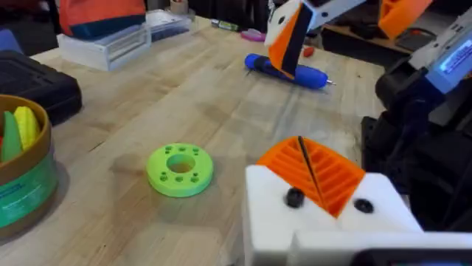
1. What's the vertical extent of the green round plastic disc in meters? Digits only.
0.020
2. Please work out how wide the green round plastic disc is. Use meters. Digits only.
0.084
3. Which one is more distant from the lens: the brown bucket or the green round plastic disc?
green round plastic disc
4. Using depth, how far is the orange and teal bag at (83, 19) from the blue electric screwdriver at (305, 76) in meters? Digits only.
0.485
